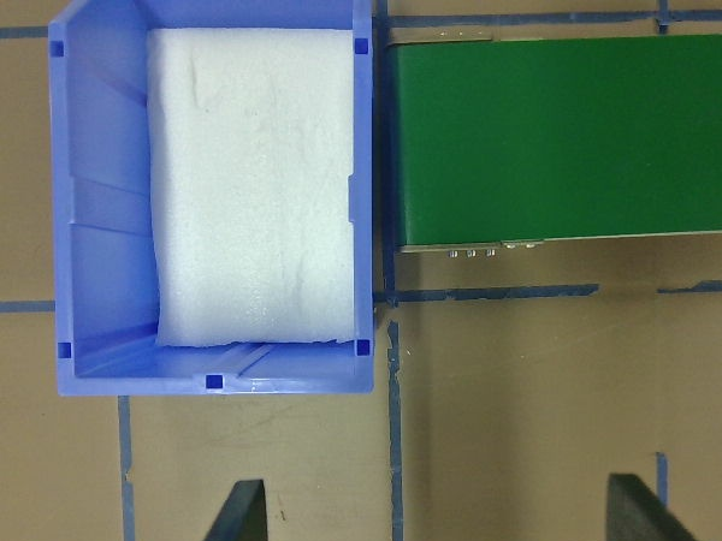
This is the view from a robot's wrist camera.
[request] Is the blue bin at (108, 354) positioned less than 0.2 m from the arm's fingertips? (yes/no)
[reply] No
